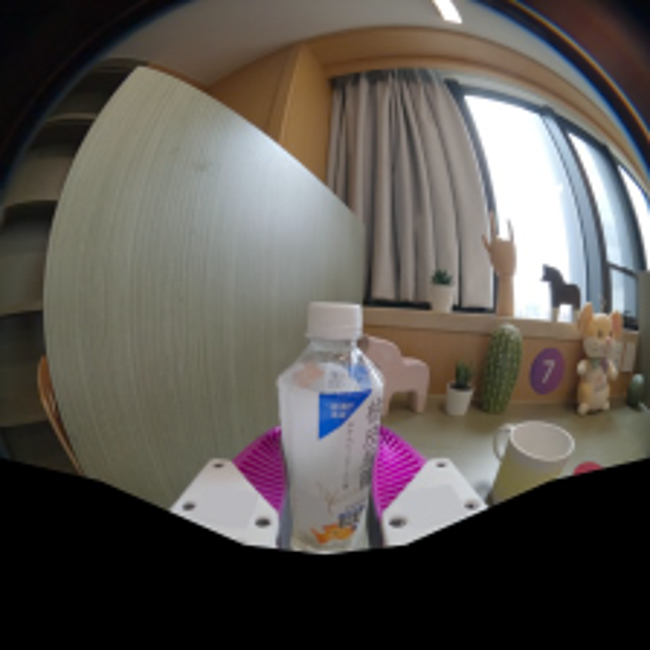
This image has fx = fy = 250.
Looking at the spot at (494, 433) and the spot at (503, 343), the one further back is the spot at (503, 343).
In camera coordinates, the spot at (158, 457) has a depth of 138 mm.
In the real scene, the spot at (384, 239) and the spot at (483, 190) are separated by 494 mm, point to point.
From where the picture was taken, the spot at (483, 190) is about 747 mm away.
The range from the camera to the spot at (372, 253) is 824 mm.
